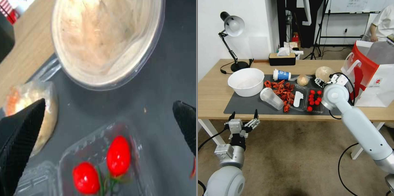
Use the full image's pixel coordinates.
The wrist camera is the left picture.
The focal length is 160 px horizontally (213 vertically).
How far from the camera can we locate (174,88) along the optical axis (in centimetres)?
19.2

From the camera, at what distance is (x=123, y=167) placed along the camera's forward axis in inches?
6.62

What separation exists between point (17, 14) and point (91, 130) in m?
0.798

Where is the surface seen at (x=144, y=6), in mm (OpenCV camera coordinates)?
(57, -84, 192)

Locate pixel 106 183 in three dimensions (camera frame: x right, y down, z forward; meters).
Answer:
(0.010, 0.075, 0.182)

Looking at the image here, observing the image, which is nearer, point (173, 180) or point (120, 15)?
point (173, 180)

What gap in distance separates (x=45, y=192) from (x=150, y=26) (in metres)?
0.191

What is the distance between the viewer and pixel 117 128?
20.6 centimetres

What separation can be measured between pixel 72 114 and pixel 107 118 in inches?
2.46

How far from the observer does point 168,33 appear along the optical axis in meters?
0.221

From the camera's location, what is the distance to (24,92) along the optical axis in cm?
23.5

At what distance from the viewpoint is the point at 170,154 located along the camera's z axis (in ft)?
0.554

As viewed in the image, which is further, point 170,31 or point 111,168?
point 170,31

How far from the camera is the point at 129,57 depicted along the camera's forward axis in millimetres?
159

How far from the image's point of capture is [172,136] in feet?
0.572

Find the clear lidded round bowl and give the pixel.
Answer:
(108, 33)

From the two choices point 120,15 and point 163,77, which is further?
point 120,15

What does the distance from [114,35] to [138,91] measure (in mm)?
89
